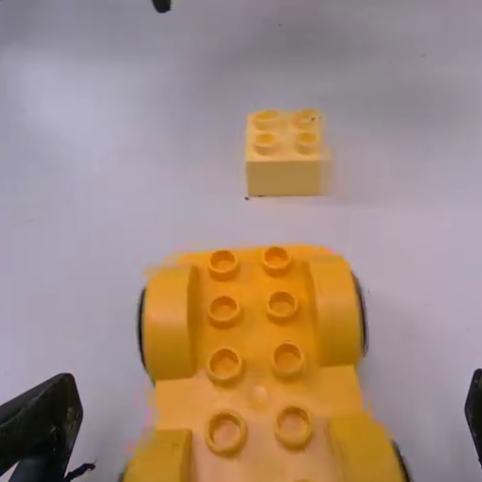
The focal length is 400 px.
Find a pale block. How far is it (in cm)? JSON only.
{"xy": [286, 155], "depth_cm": 15.7}
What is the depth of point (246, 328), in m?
0.11
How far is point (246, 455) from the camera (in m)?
0.09
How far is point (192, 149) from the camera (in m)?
0.19
